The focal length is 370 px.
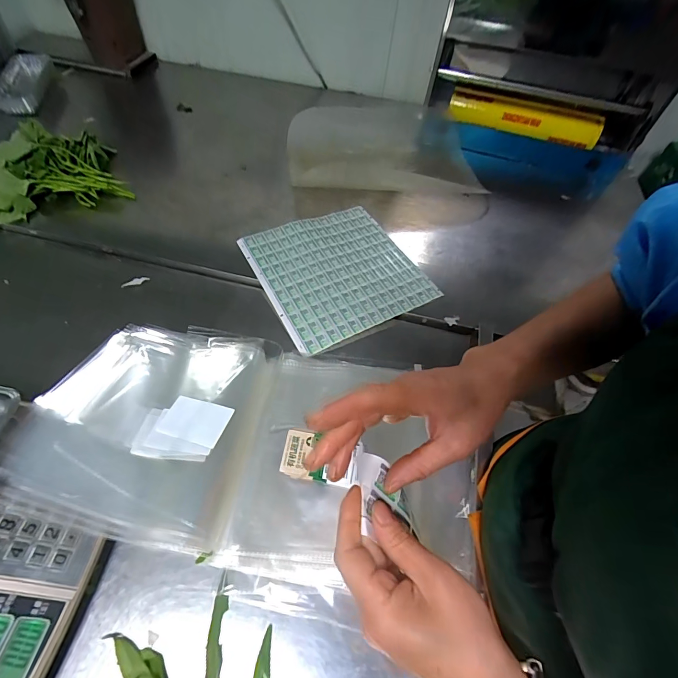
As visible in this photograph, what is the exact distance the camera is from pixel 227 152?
0.80 metres

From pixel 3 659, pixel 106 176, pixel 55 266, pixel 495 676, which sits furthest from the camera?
pixel 106 176

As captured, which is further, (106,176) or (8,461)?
(106,176)

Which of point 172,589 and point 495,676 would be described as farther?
point 172,589

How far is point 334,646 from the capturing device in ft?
1.22

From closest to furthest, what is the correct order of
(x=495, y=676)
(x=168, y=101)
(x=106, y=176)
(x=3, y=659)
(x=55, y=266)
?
(x=495, y=676), (x=3, y=659), (x=55, y=266), (x=106, y=176), (x=168, y=101)

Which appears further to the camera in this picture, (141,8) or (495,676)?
(141,8)

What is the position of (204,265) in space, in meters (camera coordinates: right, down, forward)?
(-0.244, -0.131, 0.659)

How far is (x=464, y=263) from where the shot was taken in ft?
2.39

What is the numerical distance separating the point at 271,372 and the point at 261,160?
0.62 m

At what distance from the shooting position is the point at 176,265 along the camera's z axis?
66.0 centimetres

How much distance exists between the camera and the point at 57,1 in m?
1.16

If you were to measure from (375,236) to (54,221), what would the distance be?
0.64 meters

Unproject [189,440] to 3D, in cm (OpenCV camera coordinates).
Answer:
(-18.1, 12.4, 43.0)

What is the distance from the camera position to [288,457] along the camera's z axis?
0.46 m

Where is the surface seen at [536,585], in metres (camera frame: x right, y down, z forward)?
(0.164, 0.205, 0.300)

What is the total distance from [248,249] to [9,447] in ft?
1.50

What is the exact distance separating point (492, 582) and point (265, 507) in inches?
10.04

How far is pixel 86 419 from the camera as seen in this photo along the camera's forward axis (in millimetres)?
425

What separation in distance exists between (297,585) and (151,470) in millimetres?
212

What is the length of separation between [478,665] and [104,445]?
41.9 cm

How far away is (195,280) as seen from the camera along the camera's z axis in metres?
0.65

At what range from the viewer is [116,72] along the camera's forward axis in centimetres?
105.9
